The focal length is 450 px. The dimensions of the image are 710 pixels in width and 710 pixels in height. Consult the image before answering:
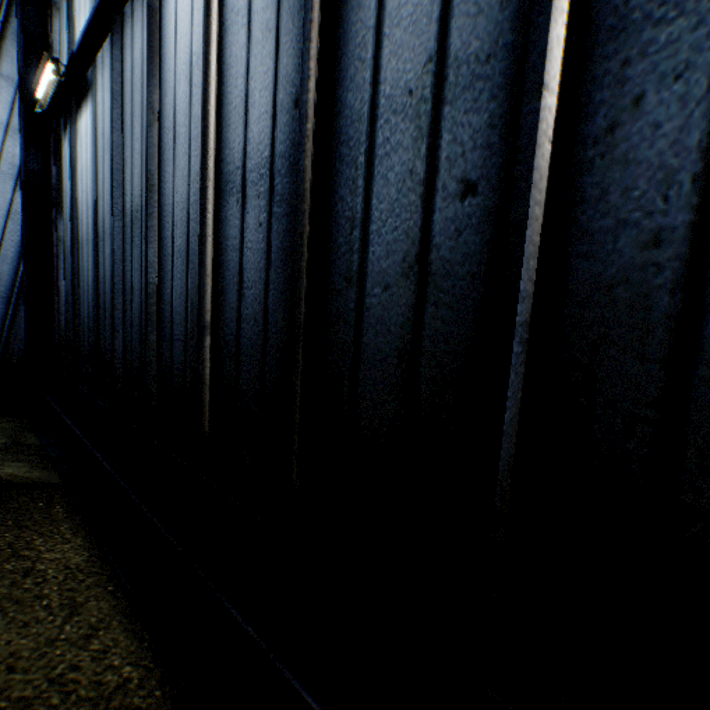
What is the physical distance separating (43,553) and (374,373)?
3862 mm

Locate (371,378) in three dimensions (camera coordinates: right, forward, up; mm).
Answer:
(87, 2399, -132)

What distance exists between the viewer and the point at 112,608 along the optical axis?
3423 millimetres

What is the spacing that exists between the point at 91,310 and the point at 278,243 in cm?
586

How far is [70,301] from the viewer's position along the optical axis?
883 cm

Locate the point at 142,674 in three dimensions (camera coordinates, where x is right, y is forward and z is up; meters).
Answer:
(-1.42, 2.81, -2.13)

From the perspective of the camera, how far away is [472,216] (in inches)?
76.7

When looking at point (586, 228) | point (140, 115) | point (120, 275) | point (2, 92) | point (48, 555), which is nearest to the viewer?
point (586, 228)

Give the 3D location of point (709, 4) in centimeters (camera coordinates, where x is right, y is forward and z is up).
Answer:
(101, 138, 100)

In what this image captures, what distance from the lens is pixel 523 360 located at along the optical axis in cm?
175

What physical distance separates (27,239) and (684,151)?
11.5 meters

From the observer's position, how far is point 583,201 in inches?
63.6

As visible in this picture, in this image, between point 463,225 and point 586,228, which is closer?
point 586,228

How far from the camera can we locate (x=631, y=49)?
4.99ft

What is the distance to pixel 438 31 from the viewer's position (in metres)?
2.09

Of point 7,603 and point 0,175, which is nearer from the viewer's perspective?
point 7,603

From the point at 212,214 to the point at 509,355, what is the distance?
3020mm

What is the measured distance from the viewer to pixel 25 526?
443 centimetres

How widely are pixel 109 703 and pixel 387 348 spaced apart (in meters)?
2.68

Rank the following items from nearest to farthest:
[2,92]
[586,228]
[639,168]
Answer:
1. [639,168]
2. [586,228]
3. [2,92]

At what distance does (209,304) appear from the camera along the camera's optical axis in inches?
152

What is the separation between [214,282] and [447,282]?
2452 mm

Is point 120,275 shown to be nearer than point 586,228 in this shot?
No
